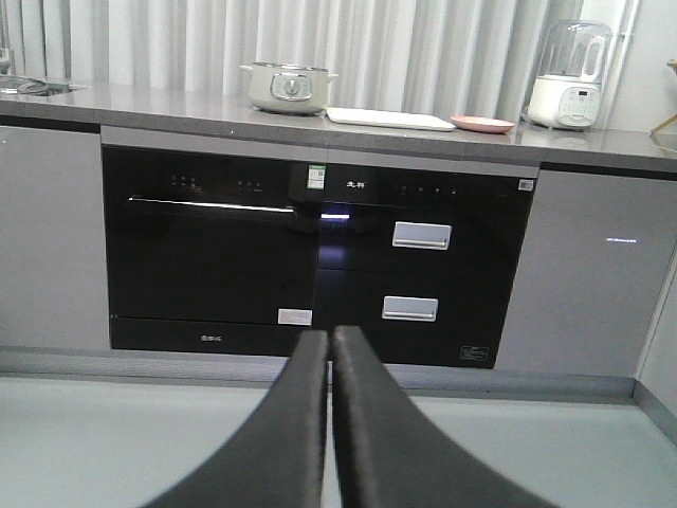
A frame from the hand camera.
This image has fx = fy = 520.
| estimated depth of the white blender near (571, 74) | 185 centimeters |
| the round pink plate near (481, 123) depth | 166 centimeters |
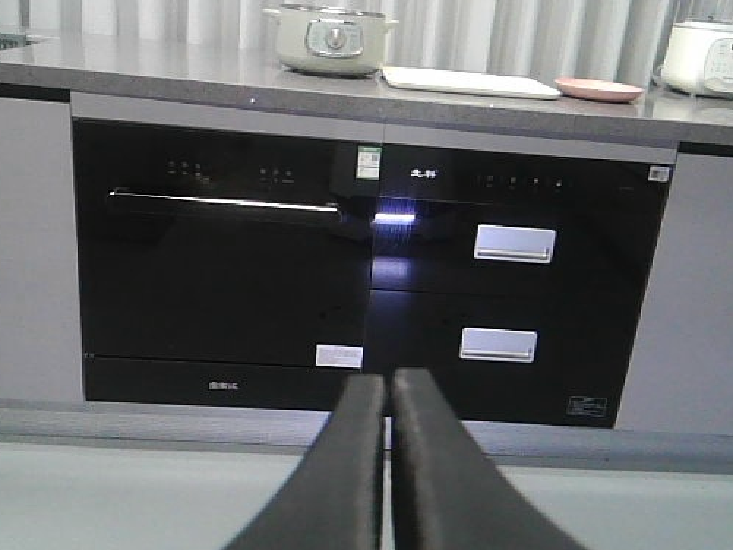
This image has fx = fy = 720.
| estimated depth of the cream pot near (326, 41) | 148 centimeters |
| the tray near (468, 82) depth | 159 centimeters |
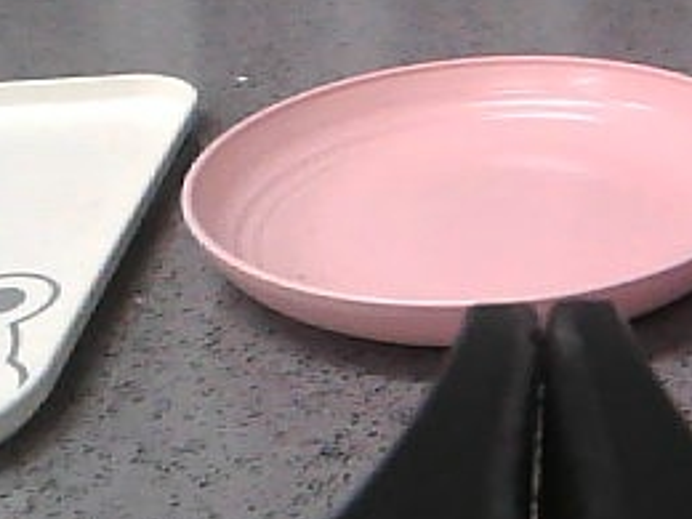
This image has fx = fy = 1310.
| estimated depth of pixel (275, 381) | 38 centimeters |
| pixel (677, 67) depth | 56 centimeters |
